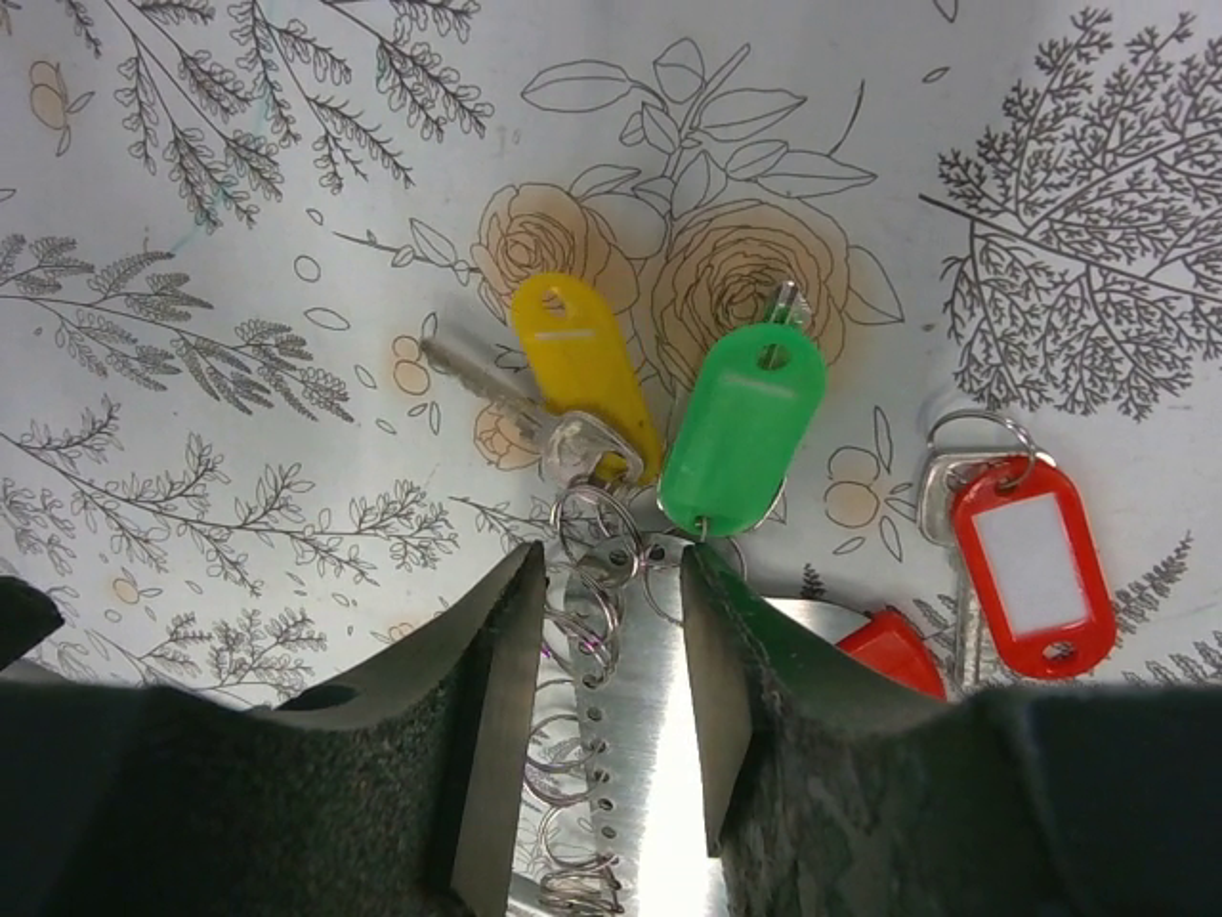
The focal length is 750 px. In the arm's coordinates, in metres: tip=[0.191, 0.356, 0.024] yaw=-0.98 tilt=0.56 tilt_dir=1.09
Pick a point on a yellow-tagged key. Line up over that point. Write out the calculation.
Yellow-tagged key: pixel (573, 373)
Where the gripper would land: (634, 528)
Offset right in the image ≈ -0.009 m
Offset up in the image ≈ 0.036 m
Image right, in the arm's axes = (cos(yaw), sin(yaw)) = (cos(-0.98), sin(-0.98)) = (0.557, -0.830)
Image up, in the arm's axes = (-sin(yaw), cos(yaw)) = (0.830, 0.557)
Move = offset right × image right + offset up × image up = -0.009 × (0.557, -0.830) + 0.036 × (0.830, 0.557) = (0.025, 0.028) m
Target = tip + move = (0.191, 0.356) + (0.025, 0.028) = (0.216, 0.384) m
Length of the move = √(0.025² + 0.028²) = 0.038 m
Lined up before the move (within 0.02 m)? 0.038 ≥ 0.02, so no
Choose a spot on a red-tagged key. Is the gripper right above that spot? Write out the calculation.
Red-tagged key: pixel (1032, 564)
Where the gripper would land: (634, 528)
Offset right in the image ≈ 0.078 m
Offset up in the image ≈ 0.003 m
Image right, in the arm's axes = (cos(yaw), sin(yaw)) = (cos(-0.98), sin(-0.98)) = (0.557, -0.830)
Image up, in the arm's axes = (-sin(yaw), cos(yaw)) = (0.830, 0.557)
Move = offset right × image right + offset up × image up = 0.078 × (0.557, -0.830) + 0.003 × (0.830, 0.557) = (0.046, -0.063) m
Target = tip + move = (0.191, 0.356) + (0.046, -0.063) = (0.237, 0.293) m
Length of the move = √(0.046² + (-0.063)²) = 0.078 m
Lined up (within 0.02 m)? 0.078 ≥ 0.02, so no
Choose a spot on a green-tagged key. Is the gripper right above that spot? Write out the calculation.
Green-tagged key: pixel (745, 430)
Where the gripper would land: (634, 528)
Offset right in the image ≈ 0.024 m
Offset up in the image ≈ 0.029 m
Image right, in the arm's axes = (cos(yaw), sin(yaw)) = (cos(-0.98), sin(-0.98)) = (0.557, -0.830)
Image up, in the arm's axes = (-sin(yaw), cos(yaw)) = (0.830, 0.557)
Move = offset right × image right + offset up × image up = 0.024 × (0.557, -0.830) + 0.029 × (0.830, 0.557) = (0.037, -0.004) m
Target = tip + move = (0.191, 0.356) + (0.037, -0.004) = (0.228, 0.352) m
Length of the move = √(0.037² + (-0.004)²) = 0.037 m
Lined up (within 0.02 m)? 0.037 ≥ 0.02, so no
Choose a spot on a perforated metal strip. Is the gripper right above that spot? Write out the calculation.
Perforated metal strip: pixel (640, 765)
Where the gripper would land: (634, 528)
Offset right in the image ≈ 0.000 m
Offset up in the image ≈ -0.070 m
Image right, in the arm's axes = (cos(yaw), sin(yaw)) = (cos(-0.98), sin(-0.98)) = (0.557, -0.830)
Image up, in the arm's axes = (-sin(yaw), cos(yaw)) = (0.830, 0.557)
Move = offset right × image right + offset up × image up = 0.000 × (0.557, -0.830) + (-0.070) × (0.830, 0.557) = (-0.058, -0.039) m
Target = tip + move = (0.191, 0.356) + (-0.058, -0.039) = (0.133, 0.317) m
Length of the move = √((-0.058)² + (-0.039)²) = 0.070 m
Lined up (within 0.02 m)? 0.070 ≥ 0.02, so no
